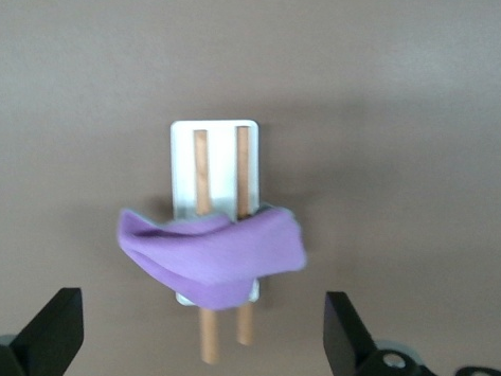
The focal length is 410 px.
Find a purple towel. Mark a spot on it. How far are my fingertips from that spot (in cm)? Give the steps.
Where the fingertips would meet: pixel (205, 314), depth: about 16.4 cm
Purple towel: pixel (210, 257), depth: about 38.4 cm
Forward = object depth - fingertip depth = 38.4 - 16.4 = 22.0 cm
Right of the fingertips: about -0.9 cm
Down from the fingertips: about 3.0 cm
Total distance = sqrt(forward^2 + right^2 + down^2) = sqrt(22.0^2 + (-0.9)^2 + 3.0^2) = 22.2 cm
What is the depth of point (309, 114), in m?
0.518
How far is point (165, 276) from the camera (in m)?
0.402
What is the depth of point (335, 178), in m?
0.532
